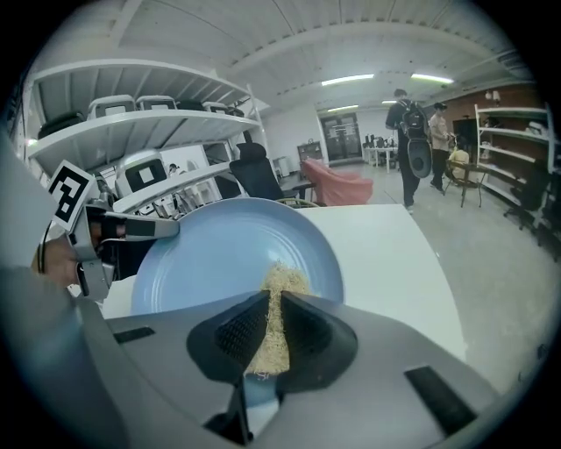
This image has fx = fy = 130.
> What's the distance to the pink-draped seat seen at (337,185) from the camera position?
118.3 centimeters
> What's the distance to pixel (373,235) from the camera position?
22.4 centimeters
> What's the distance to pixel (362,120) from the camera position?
381.0 centimeters
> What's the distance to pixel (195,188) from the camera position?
342.6 centimeters
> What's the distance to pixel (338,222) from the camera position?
29.5 centimeters
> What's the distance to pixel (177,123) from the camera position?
66.3 centimeters
